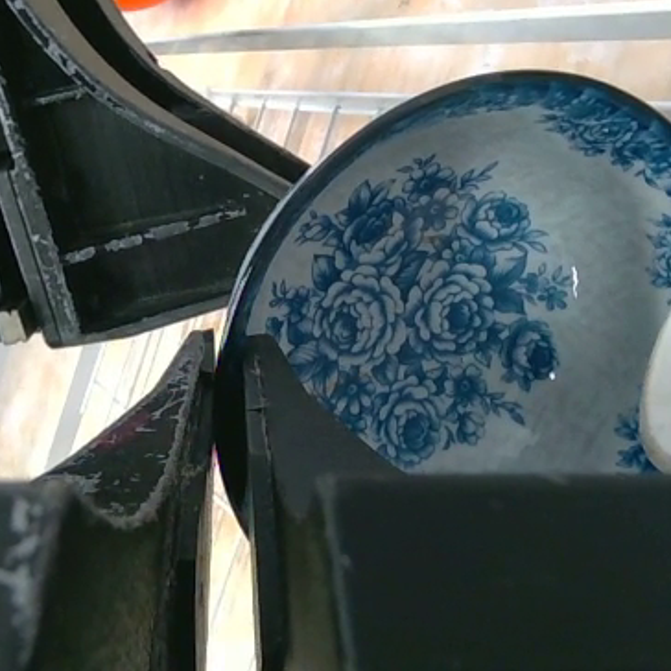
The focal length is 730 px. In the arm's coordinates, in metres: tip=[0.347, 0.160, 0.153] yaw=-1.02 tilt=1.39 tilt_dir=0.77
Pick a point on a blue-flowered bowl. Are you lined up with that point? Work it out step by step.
Blue-flowered bowl: at (465, 281)
Spot straight below the gripper: (579, 424)
Gap right in the picture ≈ 0.027 m, ignoring height (the point only appears left of the landing spot because of the viewpoint)
Gap up in the picture ≈ 0.019 m
Picture right, in the arm's axes = (cos(yaw), sin(yaw)) = (cos(-1.02), sin(-1.02)) = (0.523, -0.852)
Picture up, in the arm's axes = (-sin(yaw), cos(yaw)) = (0.852, 0.523)
Move = gap right × picture right + gap up × picture up = 0.027 × (0.523, -0.852) + 0.019 × (0.852, 0.523) = (0.030, -0.013) m
Target = tip + move = (0.347, 0.160) + (0.030, -0.013) = (0.377, 0.147) m
Distance to move = √(0.030² + (-0.013)²) = 0.033 m
Lined up (within 0.02 m)? 0.033 ≥ 0.02, so no
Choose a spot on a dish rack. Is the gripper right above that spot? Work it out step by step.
Dish rack: at (113, 373)
Spot straight below the gripper: (579, 424)
Gap right in the picture ≈ -0.313 m
Gap up in the picture ≈ 0.077 m
Picture right, in the arm's axes = (cos(yaw), sin(yaw)) = (cos(-1.02), sin(-1.02)) = (0.523, -0.852)
Picture up, in the arm's axes = (-sin(yaw), cos(yaw)) = (0.852, 0.523)
Move = gap right × picture right + gap up × picture up = -0.313 × (0.523, -0.852) + 0.077 × (0.852, 0.523) = (-0.098, 0.307) m
Target = tip + move = (0.347, 0.160) + (-0.098, 0.307) = (0.249, 0.467) m
Distance to move = √((-0.098)² + 0.307²) = 0.322 m
Lined up (within 0.02 m)? 0.322 ≥ 0.02, so no
